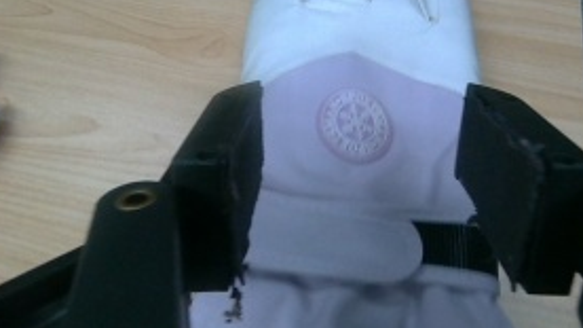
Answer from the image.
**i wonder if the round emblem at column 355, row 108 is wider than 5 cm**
No

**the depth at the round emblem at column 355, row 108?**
17.6 cm

